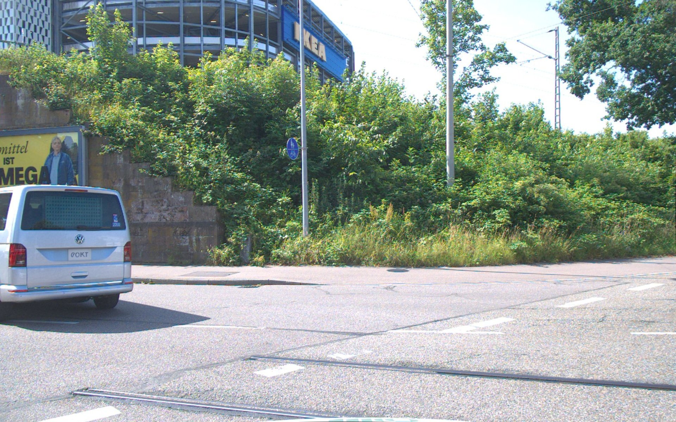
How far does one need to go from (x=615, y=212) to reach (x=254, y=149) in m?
14.3

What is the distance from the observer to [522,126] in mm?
35699

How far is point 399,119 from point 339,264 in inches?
425

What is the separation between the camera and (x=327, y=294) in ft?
37.1

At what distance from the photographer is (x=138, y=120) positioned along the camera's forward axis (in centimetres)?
1975

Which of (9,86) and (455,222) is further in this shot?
(9,86)

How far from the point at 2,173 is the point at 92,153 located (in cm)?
340

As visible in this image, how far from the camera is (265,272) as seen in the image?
47.6 ft

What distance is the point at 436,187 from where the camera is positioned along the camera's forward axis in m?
20.3

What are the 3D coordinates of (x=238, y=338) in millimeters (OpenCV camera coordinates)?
(-1290, 1539, 6981)

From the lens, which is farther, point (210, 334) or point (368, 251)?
point (368, 251)

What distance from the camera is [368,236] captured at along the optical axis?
16815mm

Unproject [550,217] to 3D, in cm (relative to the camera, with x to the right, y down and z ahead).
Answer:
(715, 33, 1969)

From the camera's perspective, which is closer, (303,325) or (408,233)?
(303,325)

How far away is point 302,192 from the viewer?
19.2m

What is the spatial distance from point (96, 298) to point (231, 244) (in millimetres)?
8383

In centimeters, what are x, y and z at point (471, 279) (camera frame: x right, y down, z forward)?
(306, 164, 1359)

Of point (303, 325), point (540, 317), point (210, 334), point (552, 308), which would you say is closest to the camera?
point (210, 334)

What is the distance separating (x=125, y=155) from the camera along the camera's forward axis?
58.5ft

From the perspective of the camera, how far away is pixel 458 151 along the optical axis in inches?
945

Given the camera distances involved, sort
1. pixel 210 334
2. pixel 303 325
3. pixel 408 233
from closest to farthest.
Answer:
pixel 210 334
pixel 303 325
pixel 408 233

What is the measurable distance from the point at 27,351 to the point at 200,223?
1029 centimetres

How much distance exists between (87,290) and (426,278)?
813 centimetres
